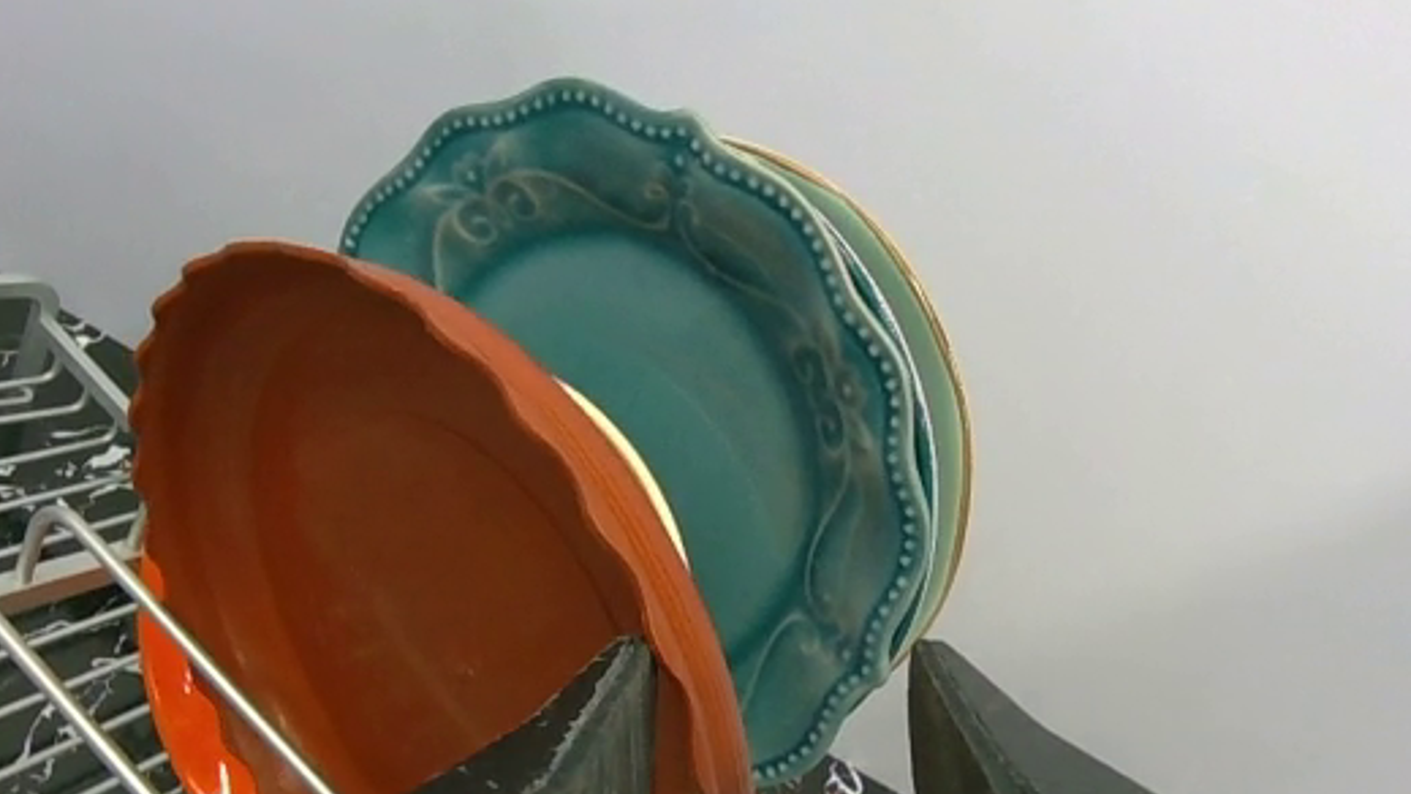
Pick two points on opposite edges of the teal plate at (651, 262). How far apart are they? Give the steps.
True span ≈ 17.8 cm
Edge pixels: (480, 107), (897, 634)
Span in pixels = √((897 - 480)² + (634 - 107)²) = 672 px
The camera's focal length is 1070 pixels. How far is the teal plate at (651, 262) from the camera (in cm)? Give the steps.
Distance from the camera = focal length × true span / span in pixels = 1070 × 17.8 / 672 = 28.3 cm
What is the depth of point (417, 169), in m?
0.298
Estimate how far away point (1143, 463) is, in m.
0.595
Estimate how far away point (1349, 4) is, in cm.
46.7
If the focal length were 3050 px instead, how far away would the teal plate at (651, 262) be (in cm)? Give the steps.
Distance from the camera = focal length × true span / span in pixels = 3050 × 17.8 / 672 = 80.8 cm
